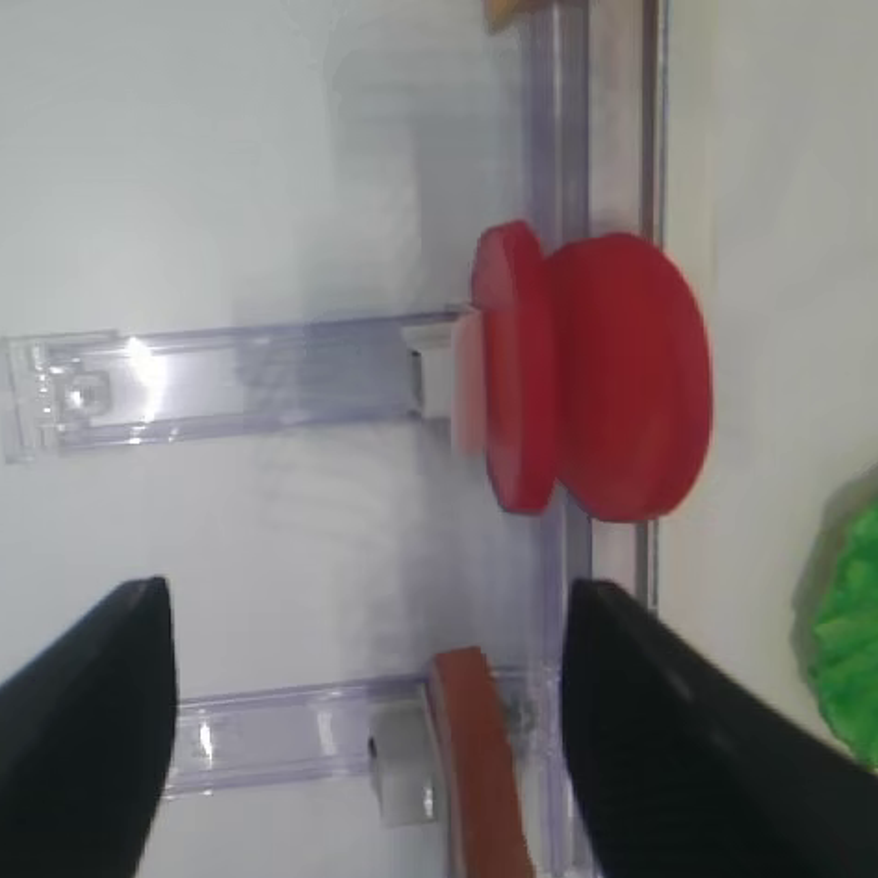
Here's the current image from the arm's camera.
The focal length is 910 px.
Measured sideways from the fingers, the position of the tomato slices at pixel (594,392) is 5.9 centimeters right.
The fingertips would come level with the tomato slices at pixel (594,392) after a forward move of 11.4 centimeters.
